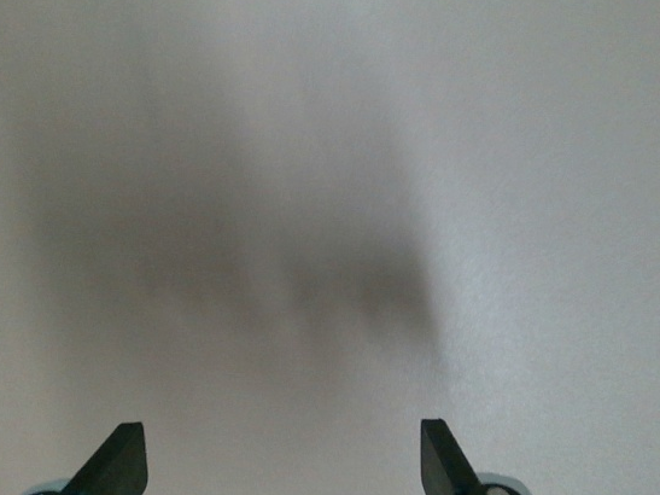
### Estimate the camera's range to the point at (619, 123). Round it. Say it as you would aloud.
Twenty-five centimetres

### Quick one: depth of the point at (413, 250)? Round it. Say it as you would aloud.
Twenty-six centimetres

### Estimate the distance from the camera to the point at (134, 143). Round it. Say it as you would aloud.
Twenty-eight centimetres

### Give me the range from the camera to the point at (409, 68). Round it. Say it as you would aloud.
Twenty-six centimetres

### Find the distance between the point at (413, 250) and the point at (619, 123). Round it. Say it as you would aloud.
Twelve centimetres

